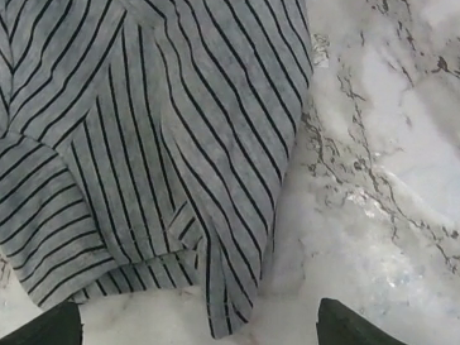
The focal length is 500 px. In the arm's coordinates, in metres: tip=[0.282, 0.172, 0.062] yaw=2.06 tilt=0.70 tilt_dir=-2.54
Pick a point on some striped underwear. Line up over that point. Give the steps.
Striped underwear: pixel (86, 101)
Spot straight below the gripper: (211, 279)
Offset right in the image ≈ -0.047 m
Offset up in the image ≈ 0.067 m
Image right, in the arm's axes = (cos(yaw), sin(yaw)) = (cos(2.06), sin(2.06)) = (-0.470, 0.883)
Image up, in the arm's axes = (-sin(yaw), cos(yaw)) = (-0.883, -0.470)
Move = offset right × image right + offset up × image up = -0.047 × (-0.470, 0.883) + 0.067 × (-0.883, -0.470) = (-0.037, -0.073) m
New position = tip + move = (0.282, 0.172) + (-0.037, -0.073) = (0.245, 0.099) m
Distance to move = √((-0.037)² + (-0.073)²) = 0.082 m
Lined up to begin with (within 0.02 m)? 0.082 ≥ 0.02, so no
